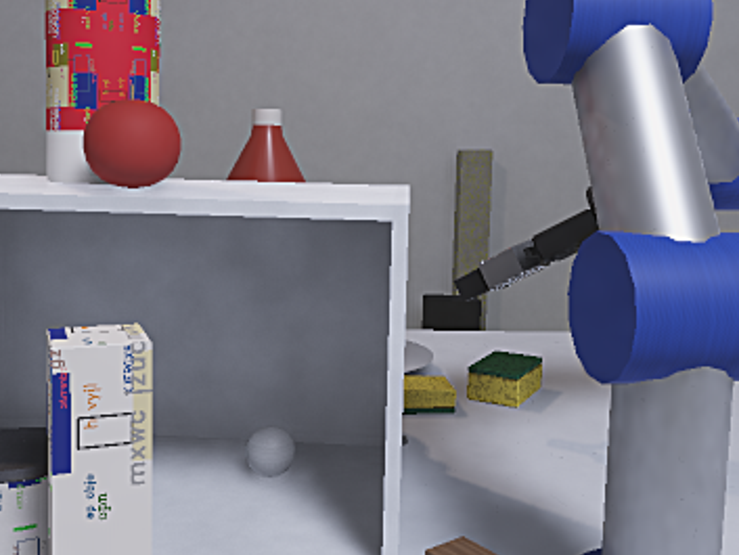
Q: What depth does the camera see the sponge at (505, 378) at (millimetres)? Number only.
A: 923
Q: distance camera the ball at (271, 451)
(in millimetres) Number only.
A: 673
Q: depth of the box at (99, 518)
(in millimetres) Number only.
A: 405
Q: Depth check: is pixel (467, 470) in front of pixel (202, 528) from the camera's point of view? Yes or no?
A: No
